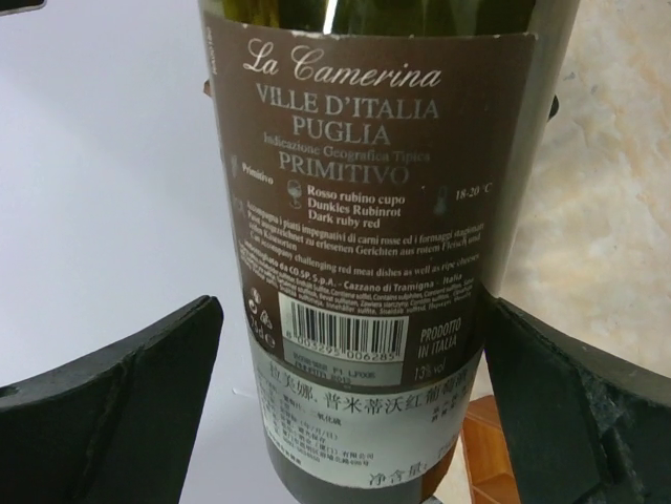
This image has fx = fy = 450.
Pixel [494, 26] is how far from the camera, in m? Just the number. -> 0.067
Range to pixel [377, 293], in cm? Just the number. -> 9.0
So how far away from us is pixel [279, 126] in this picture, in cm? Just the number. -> 7.7
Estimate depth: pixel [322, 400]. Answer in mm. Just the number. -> 111
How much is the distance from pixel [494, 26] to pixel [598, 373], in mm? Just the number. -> 66
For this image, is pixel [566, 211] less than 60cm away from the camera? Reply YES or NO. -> YES
